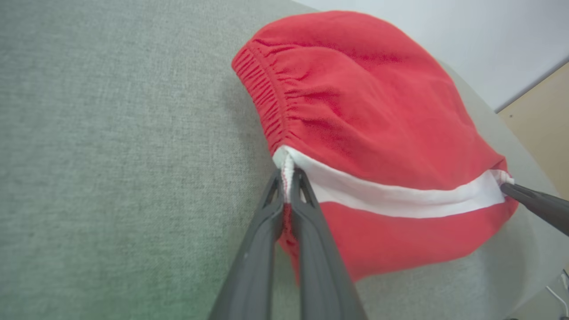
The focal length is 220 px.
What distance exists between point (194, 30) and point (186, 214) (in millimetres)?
148

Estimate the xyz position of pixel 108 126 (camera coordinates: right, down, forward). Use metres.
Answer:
(-0.091, -0.022, 0.108)

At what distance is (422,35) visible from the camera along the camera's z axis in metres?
0.618

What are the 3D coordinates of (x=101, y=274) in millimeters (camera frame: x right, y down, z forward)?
(-76, 44, 85)

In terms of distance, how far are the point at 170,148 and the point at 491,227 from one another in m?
0.303

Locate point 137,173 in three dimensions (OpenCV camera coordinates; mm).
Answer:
(-73, 2, 105)

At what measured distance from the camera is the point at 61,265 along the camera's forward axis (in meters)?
0.081

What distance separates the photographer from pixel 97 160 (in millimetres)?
100

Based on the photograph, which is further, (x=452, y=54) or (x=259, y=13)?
(x=452, y=54)

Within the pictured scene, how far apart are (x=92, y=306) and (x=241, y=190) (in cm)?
8.0

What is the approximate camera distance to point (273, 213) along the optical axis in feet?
0.256

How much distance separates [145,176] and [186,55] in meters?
0.096

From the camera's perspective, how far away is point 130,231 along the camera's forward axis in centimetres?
9.5

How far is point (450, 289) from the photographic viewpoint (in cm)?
15.5

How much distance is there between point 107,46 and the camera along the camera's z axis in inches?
5.11

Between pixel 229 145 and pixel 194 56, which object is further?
pixel 194 56

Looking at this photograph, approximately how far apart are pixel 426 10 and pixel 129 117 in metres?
0.761

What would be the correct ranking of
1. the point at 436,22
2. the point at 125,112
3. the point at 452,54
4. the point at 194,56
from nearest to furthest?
1. the point at 125,112
2. the point at 194,56
3. the point at 436,22
4. the point at 452,54

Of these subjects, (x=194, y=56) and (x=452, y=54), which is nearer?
(x=194, y=56)

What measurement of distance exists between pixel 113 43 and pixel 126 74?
0.030 m

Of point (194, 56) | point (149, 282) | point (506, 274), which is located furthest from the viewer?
point (506, 274)

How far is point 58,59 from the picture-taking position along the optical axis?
114mm

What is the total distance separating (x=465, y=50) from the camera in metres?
0.693
